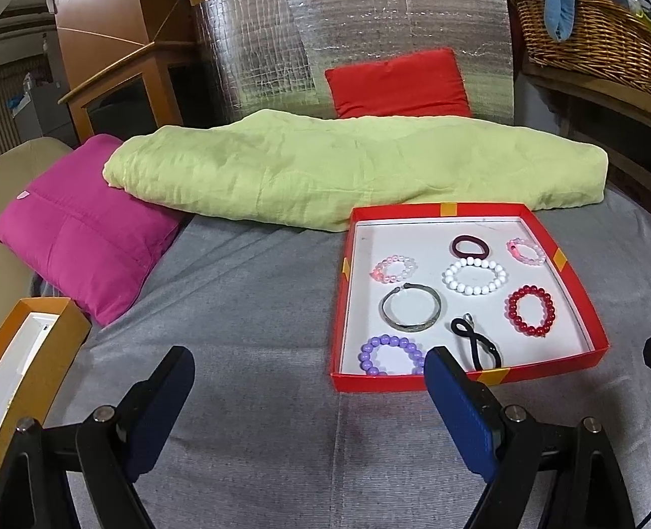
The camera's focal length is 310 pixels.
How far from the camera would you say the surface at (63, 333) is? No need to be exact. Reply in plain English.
The estimated depth of the surface at (63, 333) from the camera is 313 mm.
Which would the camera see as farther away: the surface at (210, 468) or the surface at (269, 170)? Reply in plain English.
Between the surface at (210, 468) and the surface at (269, 170), the object deeper in the scene is the surface at (269, 170).
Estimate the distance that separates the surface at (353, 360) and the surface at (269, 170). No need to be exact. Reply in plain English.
Measured point to point, the surface at (353, 360) and the surface at (269, 170) are 289 mm apart.
